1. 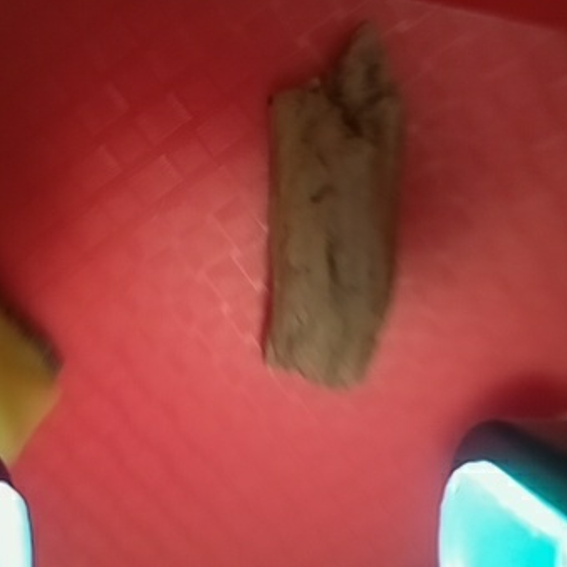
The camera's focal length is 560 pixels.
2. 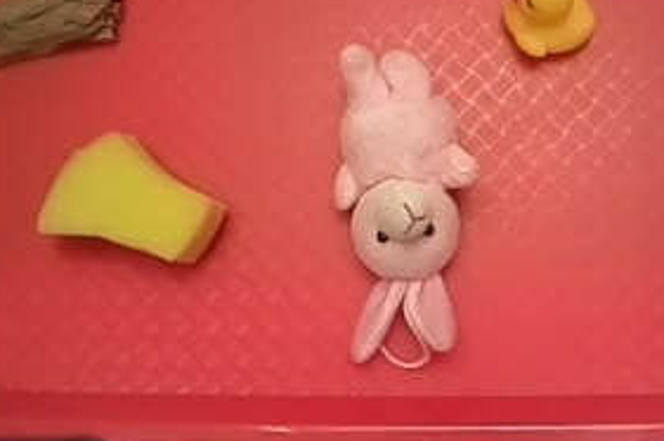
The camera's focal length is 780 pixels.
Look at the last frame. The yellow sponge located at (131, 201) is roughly 34 mm across.
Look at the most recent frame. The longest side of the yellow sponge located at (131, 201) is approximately 59 mm.
